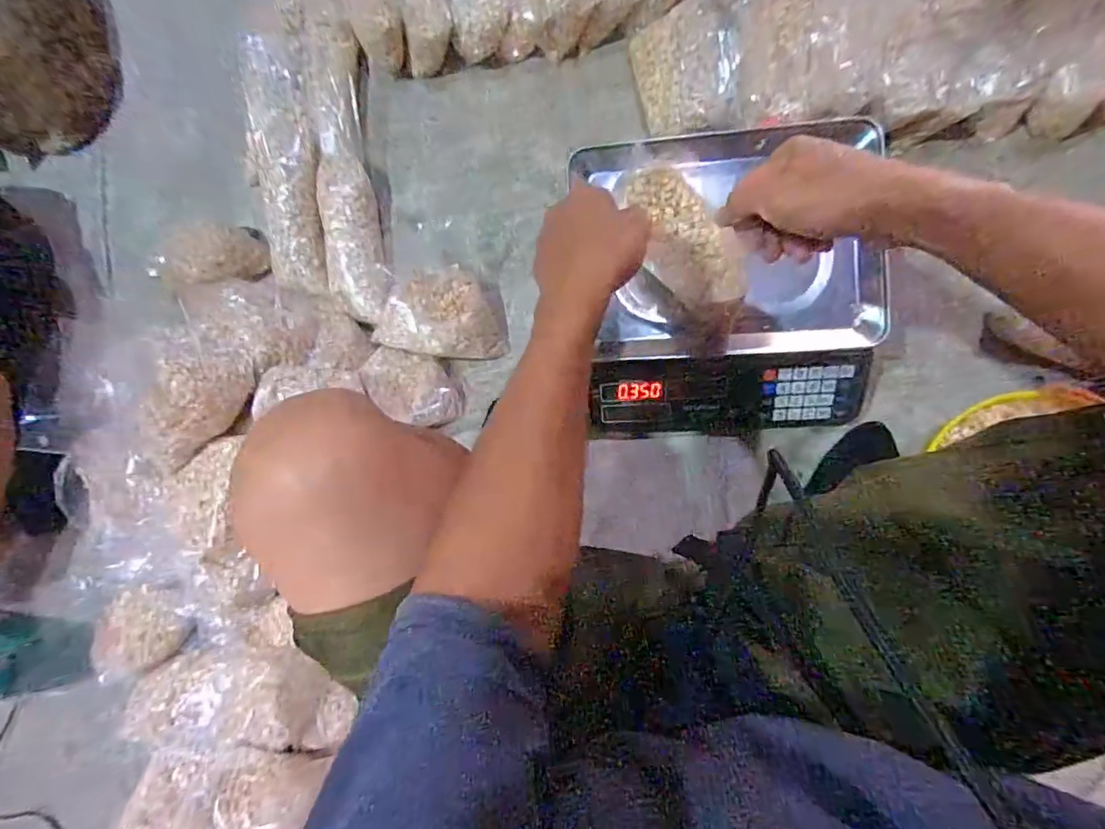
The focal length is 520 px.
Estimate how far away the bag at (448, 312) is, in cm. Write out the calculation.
Edge pixels: (372, 334), (508, 334)
True size ≈ 17.7 cm
Size in the image = 508 - 372 = 136 px
Depth = focal length · true size / size in the image = 520 · 17.7 / 136 = 67.7 cm
